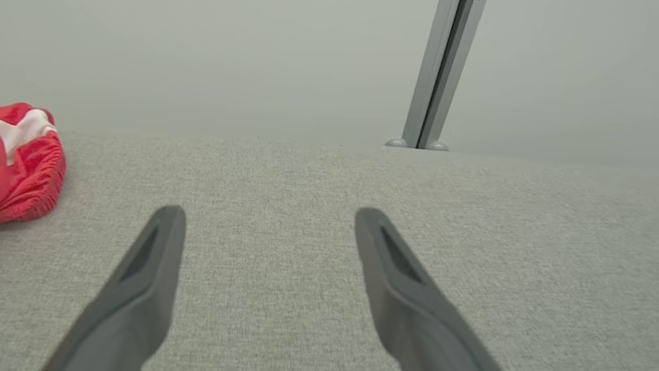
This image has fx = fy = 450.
**Next: the spot at (249, 98) or the spot at (582, 330), which is closer to the camera?**
spot at (582, 330)

**How far is the spot at (413, 121) from where the picture was taken (centimeters)?**
76.9

**What distance is the spot at (412, 188) from the camera at (centimeters)?**
38.0

**Given the spot at (373, 45) and the spot at (24, 155), return the one farther from the camera.**
spot at (373, 45)

**In this picture, how far from the camera is the spot at (606, 45) (centimeters)?**
71.9

